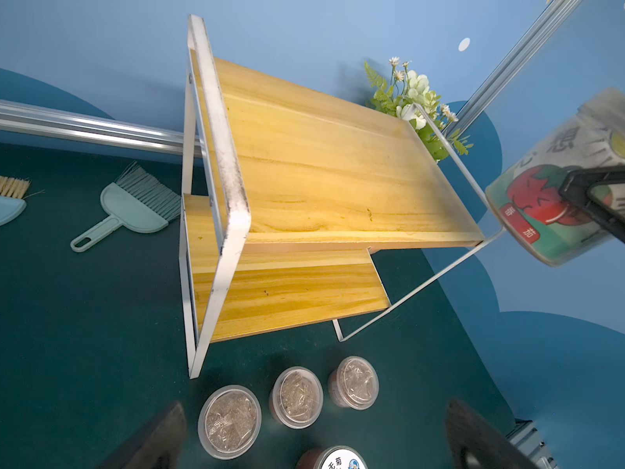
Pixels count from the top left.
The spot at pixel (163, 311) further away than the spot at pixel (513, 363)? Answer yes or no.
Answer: no
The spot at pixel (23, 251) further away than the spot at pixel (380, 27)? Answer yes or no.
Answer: no
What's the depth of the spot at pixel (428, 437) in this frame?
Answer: roughly 48.3cm
